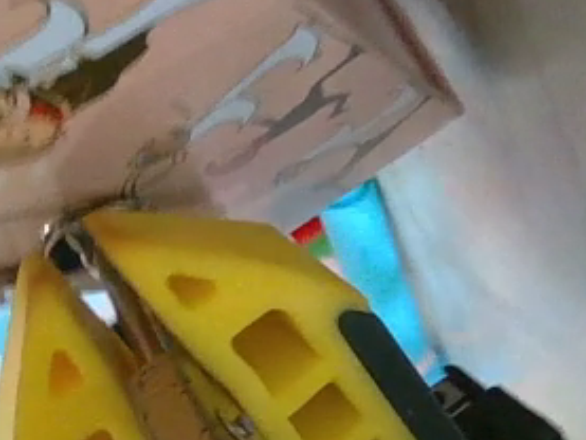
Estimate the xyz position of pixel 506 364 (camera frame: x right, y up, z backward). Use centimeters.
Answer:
(10.2, -6.9, -39.2)

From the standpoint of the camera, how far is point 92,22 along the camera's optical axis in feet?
0.359

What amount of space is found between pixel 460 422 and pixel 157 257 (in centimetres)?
8.2

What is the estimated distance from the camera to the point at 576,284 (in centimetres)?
25.7

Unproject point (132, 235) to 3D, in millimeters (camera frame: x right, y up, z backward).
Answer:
(-22, -2, -113)

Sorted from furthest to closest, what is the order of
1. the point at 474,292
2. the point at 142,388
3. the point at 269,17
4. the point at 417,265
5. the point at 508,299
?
1. the point at 417,265
2. the point at 474,292
3. the point at 508,299
4. the point at 269,17
5. the point at 142,388

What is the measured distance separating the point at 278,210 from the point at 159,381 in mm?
93

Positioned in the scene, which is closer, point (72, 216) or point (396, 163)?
point (72, 216)

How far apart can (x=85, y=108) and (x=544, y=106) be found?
0.131 m

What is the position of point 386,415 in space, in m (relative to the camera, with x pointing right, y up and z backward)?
(0.013, -0.028, -0.117)

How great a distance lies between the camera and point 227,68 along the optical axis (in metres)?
0.135

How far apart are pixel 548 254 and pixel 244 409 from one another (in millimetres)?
178

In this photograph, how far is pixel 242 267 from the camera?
11.5cm

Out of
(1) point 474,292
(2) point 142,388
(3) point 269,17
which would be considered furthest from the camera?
(1) point 474,292

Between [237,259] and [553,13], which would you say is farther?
[553,13]

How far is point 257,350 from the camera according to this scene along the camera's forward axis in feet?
0.382

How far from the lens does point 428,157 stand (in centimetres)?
32.3

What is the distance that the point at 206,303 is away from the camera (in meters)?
0.112

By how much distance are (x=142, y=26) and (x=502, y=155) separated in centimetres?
16.3

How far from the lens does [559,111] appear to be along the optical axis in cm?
20.7

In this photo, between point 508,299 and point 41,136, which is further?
point 508,299

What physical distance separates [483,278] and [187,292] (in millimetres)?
252

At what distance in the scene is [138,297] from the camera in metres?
0.113
